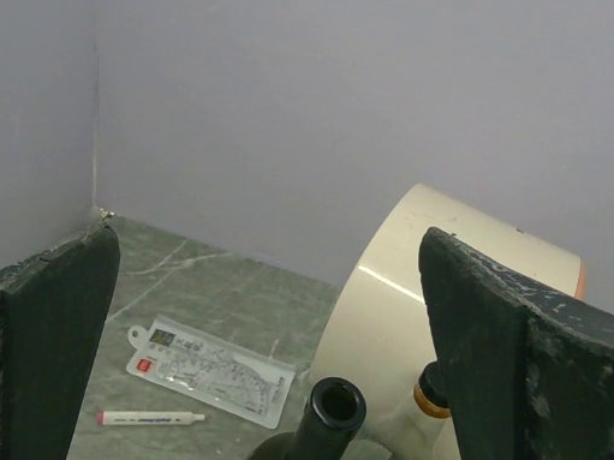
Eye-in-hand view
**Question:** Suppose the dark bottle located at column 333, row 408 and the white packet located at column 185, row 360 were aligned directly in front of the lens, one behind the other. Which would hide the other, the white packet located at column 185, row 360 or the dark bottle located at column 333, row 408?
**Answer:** the dark bottle

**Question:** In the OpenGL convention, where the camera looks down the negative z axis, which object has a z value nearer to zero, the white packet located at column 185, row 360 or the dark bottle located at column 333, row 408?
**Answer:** the dark bottle

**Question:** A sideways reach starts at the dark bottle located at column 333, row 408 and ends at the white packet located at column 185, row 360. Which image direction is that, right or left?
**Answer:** left

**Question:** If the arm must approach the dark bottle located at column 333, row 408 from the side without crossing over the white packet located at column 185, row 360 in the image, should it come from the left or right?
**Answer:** right

